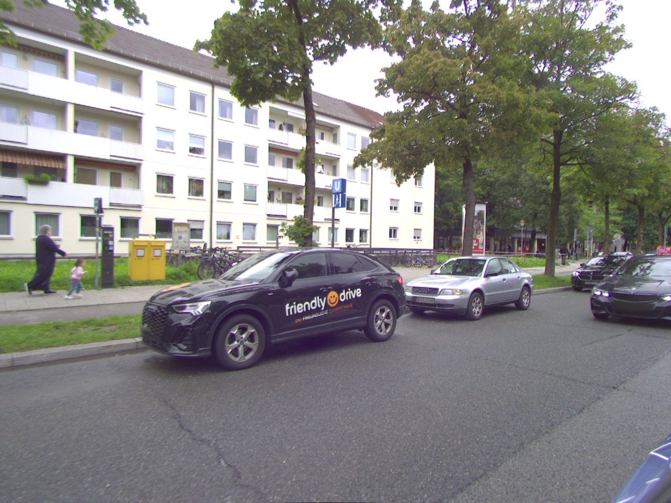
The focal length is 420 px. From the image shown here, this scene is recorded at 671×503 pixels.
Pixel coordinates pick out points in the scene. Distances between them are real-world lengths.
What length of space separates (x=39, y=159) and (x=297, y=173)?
1805 cm

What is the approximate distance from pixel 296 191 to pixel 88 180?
16.3 m

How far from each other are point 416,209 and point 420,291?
4216cm

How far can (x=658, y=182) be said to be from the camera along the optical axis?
889 inches

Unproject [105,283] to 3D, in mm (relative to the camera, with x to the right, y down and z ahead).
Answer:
(-6359, 871, 11444)

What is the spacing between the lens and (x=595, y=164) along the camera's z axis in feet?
63.4

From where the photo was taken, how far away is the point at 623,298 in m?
8.75

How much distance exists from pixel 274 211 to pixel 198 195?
641 cm

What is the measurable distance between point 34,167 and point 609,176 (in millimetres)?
30789

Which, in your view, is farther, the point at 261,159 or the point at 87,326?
the point at 261,159

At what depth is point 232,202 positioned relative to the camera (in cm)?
3129

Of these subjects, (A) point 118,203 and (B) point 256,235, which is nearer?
(A) point 118,203

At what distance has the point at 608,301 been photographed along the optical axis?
29.6 feet

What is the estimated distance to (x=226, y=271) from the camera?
6851 mm

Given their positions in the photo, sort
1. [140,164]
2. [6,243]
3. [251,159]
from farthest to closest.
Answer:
[251,159], [140,164], [6,243]

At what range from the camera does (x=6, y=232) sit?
73.5 ft

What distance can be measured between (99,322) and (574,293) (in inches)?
589

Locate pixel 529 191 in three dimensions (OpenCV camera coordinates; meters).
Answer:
(22.20, -6.57, 47.94)

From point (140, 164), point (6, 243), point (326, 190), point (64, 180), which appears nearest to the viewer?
point (6, 243)

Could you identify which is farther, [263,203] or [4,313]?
[263,203]

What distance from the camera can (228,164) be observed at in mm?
30919

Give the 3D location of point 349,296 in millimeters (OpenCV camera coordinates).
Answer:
(215, 675, 6527)

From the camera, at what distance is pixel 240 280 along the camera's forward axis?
567 centimetres
